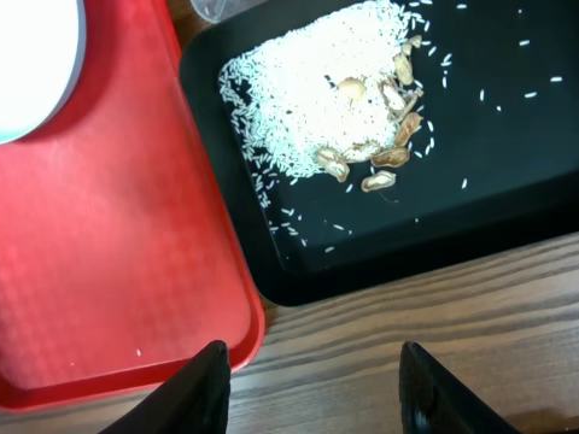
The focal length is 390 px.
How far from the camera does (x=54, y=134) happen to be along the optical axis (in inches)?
12.71

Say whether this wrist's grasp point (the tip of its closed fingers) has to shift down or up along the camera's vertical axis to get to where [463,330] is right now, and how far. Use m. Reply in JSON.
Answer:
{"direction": "down", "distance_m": 0.050}

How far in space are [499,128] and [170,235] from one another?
0.832ft

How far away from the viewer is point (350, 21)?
255mm

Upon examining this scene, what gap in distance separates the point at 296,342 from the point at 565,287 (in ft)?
0.66

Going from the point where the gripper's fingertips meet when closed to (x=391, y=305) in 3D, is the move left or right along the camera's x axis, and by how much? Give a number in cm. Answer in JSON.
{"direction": "right", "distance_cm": 7.1}

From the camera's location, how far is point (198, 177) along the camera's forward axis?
0.993 feet

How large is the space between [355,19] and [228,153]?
0.407 feet

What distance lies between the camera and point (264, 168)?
0.29m

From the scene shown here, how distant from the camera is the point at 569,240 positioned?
254mm

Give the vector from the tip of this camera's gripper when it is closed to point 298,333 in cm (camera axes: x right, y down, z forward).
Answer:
(0.2, 5.7, 21.5)

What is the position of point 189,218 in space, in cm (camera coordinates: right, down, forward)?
(-7.7, 0.1, 31.1)

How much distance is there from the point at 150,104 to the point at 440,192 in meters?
0.22

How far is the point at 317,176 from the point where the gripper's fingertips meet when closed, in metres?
0.20

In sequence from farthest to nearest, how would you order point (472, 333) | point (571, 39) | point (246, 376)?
1. point (246, 376)
2. point (472, 333)
3. point (571, 39)

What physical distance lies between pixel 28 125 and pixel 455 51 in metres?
0.32

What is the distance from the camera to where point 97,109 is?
0.31 m

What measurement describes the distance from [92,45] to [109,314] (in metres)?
0.22

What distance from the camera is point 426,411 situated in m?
0.07

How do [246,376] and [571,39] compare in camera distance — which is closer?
[571,39]

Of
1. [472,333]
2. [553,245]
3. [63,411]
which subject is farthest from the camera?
[63,411]

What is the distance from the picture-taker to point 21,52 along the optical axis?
1.025 feet

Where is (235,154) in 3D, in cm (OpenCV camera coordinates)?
(-3.8, -4.5, 28.6)

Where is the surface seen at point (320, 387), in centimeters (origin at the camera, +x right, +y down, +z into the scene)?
(2.5, 13.8, 31.4)

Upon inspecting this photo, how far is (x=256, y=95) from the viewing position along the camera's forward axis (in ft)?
0.92

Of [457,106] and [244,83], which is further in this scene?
[244,83]
